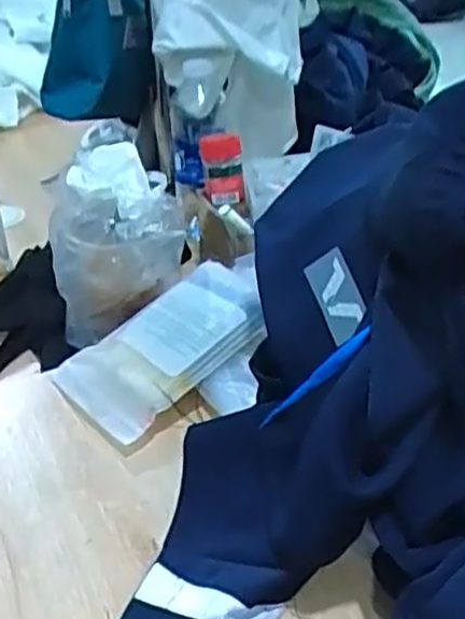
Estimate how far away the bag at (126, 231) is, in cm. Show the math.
Endpoints: (81, 143), (81, 349)
Actual size ≈ 17.6 cm
Size in the image = 349 - 143 = 206 px
Focal length ≈ 740 px
Depth = focal length × actual size / size in the image = 740 × 17.6 / 206 = 63.2 cm
